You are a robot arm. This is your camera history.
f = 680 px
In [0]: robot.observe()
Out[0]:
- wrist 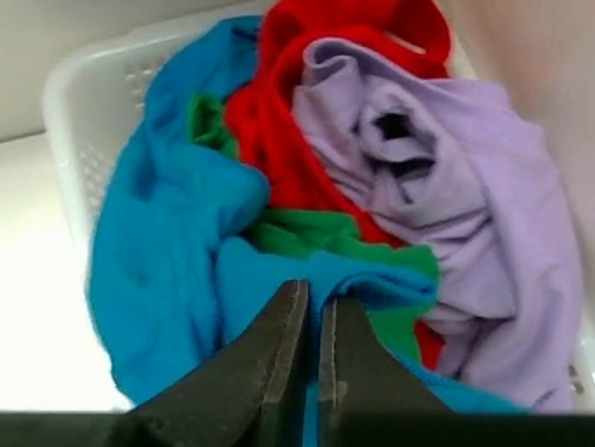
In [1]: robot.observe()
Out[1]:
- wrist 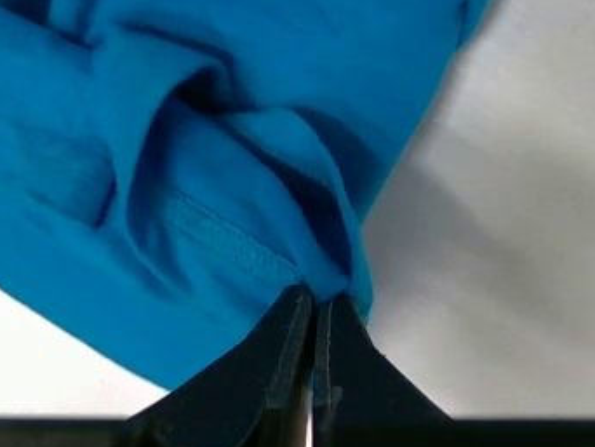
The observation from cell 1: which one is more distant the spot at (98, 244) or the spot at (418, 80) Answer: The more distant is the spot at (98, 244).
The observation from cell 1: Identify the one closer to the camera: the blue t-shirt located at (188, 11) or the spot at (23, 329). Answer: The blue t-shirt located at (188, 11) is closest.
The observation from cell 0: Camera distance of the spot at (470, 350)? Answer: Depth: 39.6 cm.
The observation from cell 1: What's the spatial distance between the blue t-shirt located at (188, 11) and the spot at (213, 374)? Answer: roughly 13.6 cm
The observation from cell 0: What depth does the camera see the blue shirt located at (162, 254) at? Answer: 36.7 cm, roughly.
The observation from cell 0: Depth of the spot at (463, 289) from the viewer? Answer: Approximately 36.9 cm.
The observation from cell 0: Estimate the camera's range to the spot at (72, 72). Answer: I'd say 43.6 cm.
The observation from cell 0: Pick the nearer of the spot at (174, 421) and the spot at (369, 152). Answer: The spot at (174, 421) is nearer the lens.
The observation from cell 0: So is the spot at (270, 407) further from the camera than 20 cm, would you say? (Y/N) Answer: N
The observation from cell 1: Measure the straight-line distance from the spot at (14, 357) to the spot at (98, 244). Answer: I get 17.1 cm.
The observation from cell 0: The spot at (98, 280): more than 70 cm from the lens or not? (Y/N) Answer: N
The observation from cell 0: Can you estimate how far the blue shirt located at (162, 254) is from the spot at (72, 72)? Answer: That's roughly 14.9 cm.
